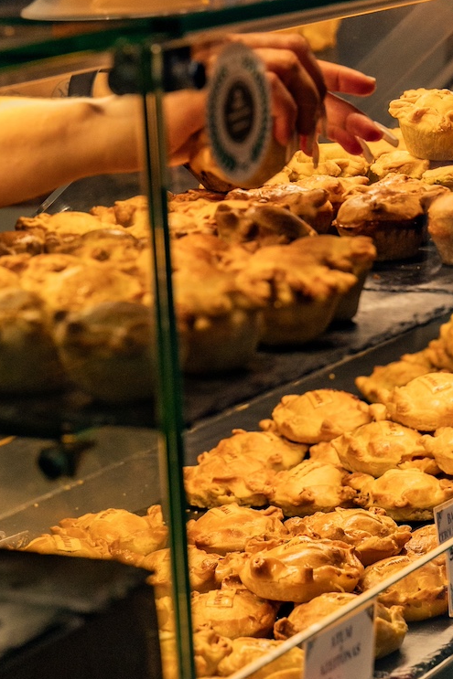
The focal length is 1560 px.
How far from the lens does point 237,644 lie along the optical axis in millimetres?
1456

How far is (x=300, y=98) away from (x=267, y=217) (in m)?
0.10

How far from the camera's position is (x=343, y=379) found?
215 centimetres

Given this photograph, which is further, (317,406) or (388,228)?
(317,406)

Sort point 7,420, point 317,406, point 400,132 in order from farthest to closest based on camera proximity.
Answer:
1. point 317,406
2. point 400,132
3. point 7,420

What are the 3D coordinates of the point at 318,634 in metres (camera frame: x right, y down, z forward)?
(0.08, 0.26, 1.37)

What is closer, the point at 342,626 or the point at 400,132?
the point at 342,626

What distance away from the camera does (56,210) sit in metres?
1.12

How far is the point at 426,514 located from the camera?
6.02ft

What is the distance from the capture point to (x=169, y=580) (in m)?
1.12

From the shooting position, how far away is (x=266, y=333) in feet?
3.90

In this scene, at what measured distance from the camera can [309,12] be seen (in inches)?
46.4

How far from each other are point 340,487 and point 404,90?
0.48 m

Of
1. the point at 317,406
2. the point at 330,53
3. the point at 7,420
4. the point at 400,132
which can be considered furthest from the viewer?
the point at 317,406

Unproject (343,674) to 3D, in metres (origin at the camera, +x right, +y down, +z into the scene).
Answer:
(0.11, 0.31, 1.42)

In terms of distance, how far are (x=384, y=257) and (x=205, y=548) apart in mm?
446

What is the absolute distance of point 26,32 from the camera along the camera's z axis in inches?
41.3

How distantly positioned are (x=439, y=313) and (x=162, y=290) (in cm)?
41

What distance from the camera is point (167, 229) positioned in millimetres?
1053

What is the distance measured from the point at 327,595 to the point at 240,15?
2.34 feet

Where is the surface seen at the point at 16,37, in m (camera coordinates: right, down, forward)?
(-0.14, -0.20, 1.03)

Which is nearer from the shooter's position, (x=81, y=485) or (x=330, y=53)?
(x=81, y=485)

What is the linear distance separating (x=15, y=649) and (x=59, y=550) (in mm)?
144
